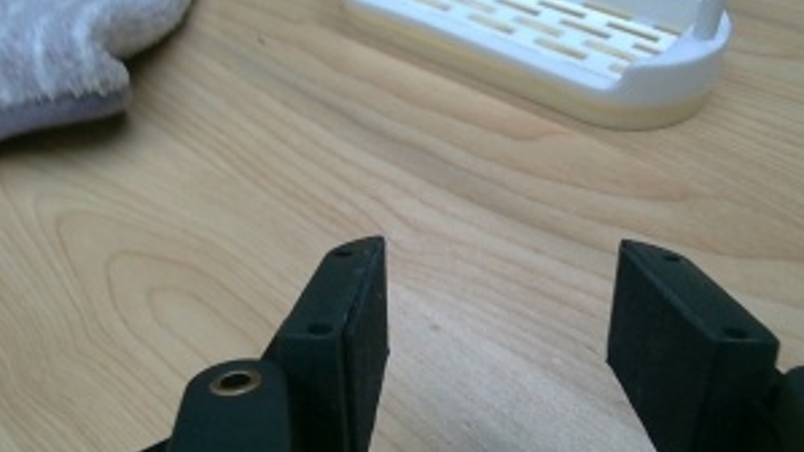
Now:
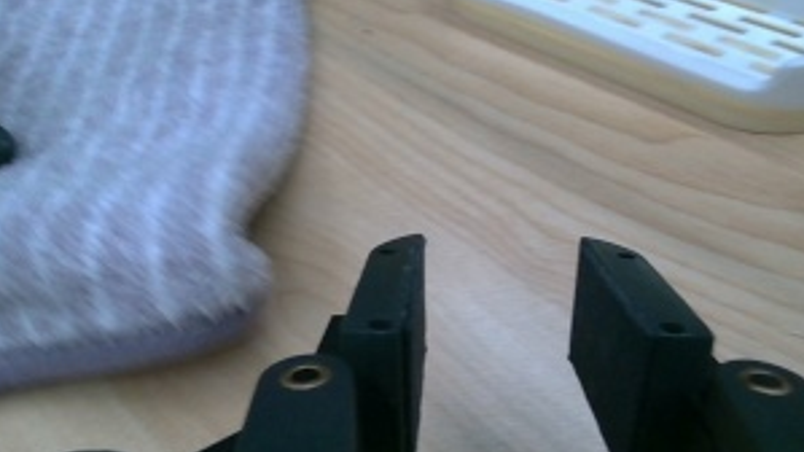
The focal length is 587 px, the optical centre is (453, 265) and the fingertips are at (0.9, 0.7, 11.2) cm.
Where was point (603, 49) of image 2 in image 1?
[478, 54]
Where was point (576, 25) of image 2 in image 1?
[455, 32]
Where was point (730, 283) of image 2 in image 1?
[577, 267]
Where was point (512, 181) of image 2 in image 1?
[384, 179]
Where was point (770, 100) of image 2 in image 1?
[623, 98]
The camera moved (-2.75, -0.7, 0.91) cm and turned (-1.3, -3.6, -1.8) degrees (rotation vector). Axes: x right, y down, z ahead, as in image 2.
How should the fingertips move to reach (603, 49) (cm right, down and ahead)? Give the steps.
In image 1: (478, 54)
Lens distortion: small
Corrected for the turn = (478, 54) rotated by (1.3, 3.6, 1.8) degrees = (522, 39)
Disparity in x = 522 - 603 = -81 px
Pixels from centre = 522 - 453 = 69 px
Depth = (focal length * move right - pixels from centre * move ahead) / disparity = (587 * (-2.75) - 69 * 0.91) / (-81) = (-1614.25 - 62.79) / (-81) = -1677.04 / (-81) = 20.7 cm
Right of the camera = (x - centre x) * depth / focal length = (603 - 453) * 20.7 / 587 = 5.3 cm
Down from the camera = (y - centre y) * depth / focal length = (49 - 265) * 20.7 / 587 = -7.6 cm
Offset = (right, down, depth) - fingertips = (5.3, -7.6, 20.7) - (0.9, 0.7, 11.2) = (4.4, -8.3, 9.5) cm
Would closing now pinch that exact spot? no
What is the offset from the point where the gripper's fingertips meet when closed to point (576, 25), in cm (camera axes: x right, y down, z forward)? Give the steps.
In image 1: (455, 32)
Lens distortion: small
Corrected for the turn = (455, 32) rotated by (1.3, 3.6, 1.8) degrees = (500, 17)
Disparity in x = 500 - 576 = -76 px
Pixels from centre = 500 - 453 = 47 px
Depth = (focal length * move right - pixels from centre * move ahead) / disparity = (587 * (-2.75) - 47 * 0.91) / (-76) = (-1614.25 - 42.77) / (-76) = -1657.02 / (-76) = 21.8 cm
Right of the camera = (x - centre x) * depth / focal length = (576 - 453) * 21.8 / 587 = 4.6 cm
Down from the camera = (y - centre y) * depth / focal length = (25 - 265) * 21.8 / 587 = -8.9 cm
Offset = (right, down, depth) - fingertips = (4.6, -8.9, 21.8) - (0.9, 0.7, 11.2) = (3.7, -9.6, 10.6) cm
Would closing now pinch that exact spot? no
